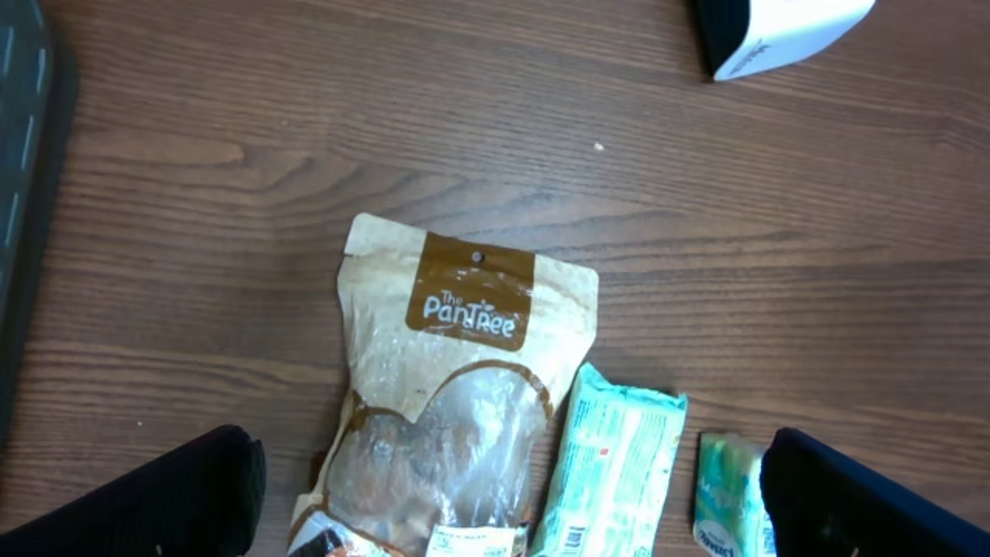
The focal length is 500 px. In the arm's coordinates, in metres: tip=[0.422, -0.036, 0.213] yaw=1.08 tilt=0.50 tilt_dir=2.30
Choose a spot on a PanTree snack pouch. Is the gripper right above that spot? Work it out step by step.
PanTree snack pouch: pixel (472, 314)
Spot straight below the gripper: (432, 343)
Error right in the picture ≈ 0.022 m
Error up in the picture ≈ 0.015 m
Picture right, in the arm's axes = (cos(yaw), sin(yaw)) = (cos(1.08), sin(1.08)) = (0.471, 0.882)
Picture up, in the arm's axes = (-sin(yaw), cos(yaw)) = (-0.882, 0.471)
Move = error right * picture right + error up * picture up = 0.022 * (0.471, 0.882) + 0.015 * (-0.882, 0.471) = (-0.003, 0.026) m
Goal = tip + move = (0.422, -0.036) + (-0.003, 0.026) = (0.419, -0.010) m
Distance to move = sqrt((-0.003)^2 + 0.026^2) = 0.026 m
Lined up (within 0.02 m)? 0.026 >= 0.02, so no
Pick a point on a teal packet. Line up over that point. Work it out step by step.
Teal packet: pixel (610, 481)
Spot straight below the gripper: (432, 343)
Error right in the picture ≈ 0.110 m
Error up in the picture ≈ -0.086 m
Picture right, in the arm's axes = (cos(yaw), sin(yaw)) = (cos(1.08), sin(1.08)) = (0.471, 0.882)
Picture up, in the arm's axes = (-sin(yaw), cos(yaw)) = (-0.882, 0.471)
Move = error right * picture right + error up * picture up = 0.110 * (0.471, 0.882) + (-0.086) * (-0.882, 0.471) = (0.128, 0.057) m
Goal = tip + move = (0.422, -0.036) + (0.128, 0.057) = (0.550, 0.021) m
Distance to move = sqrt(0.128^2 + 0.057^2) = 0.140 m
Lined up to begin with (within 0.02 m)? 0.140 >= 0.02, so no
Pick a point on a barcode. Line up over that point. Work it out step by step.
Barcode: pixel (576, 533)
Spot straight below the gripper: (432, 343)
Error right in the picture ≈ 0.089 m
Error up in the picture ≈ -0.117 m
Picture right, in the arm's axes = (cos(yaw), sin(yaw)) = (cos(1.08), sin(1.08)) = (0.471, 0.882)
Picture up, in the arm's axes = (-sin(yaw), cos(yaw)) = (-0.882, 0.471)
Move = error right * picture right + error up * picture up = 0.089 * (0.471, 0.882) + (-0.117) * (-0.882, 0.471) = (0.145, 0.023) m
Goal = tip + move = (0.422, -0.036) + (0.145, 0.023) = (0.567, -0.013) m
Distance to move = sqrt(0.145^2 + 0.023^2) = 0.147 m
Lined up to begin with (within 0.02 m)? 0.147 >= 0.02, so no
